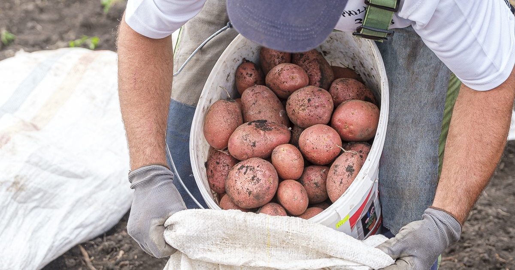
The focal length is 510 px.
how far apart the red potato at x=257, y=139 and the glove cuff at x=148, y=174
I need it in millimeters.
approximately 177 millimetres
Estimate how far from the lens the gray work glove at x=152, y=208 is. I need it in millimeters.
approximately 752 millimetres
From where this photo was taken, how far away is the red potato at x=257, y=139? I need it in millimeters.
approximately 812 millimetres
Distance of the glove cuff at x=148, y=174 from camera < 1000 millimetres? Reply YES or NO.
YES
Say how far pixel x=326, y=52 is from the gray work glove at x=152, y=208. I need it in millimeters.
approximately 436 millimetres
